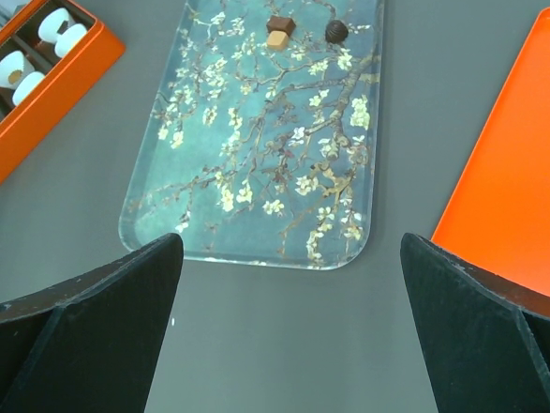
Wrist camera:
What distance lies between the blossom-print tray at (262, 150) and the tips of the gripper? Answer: 0.306 m.
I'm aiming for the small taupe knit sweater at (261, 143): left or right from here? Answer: No small taupe knit sweater in this image.
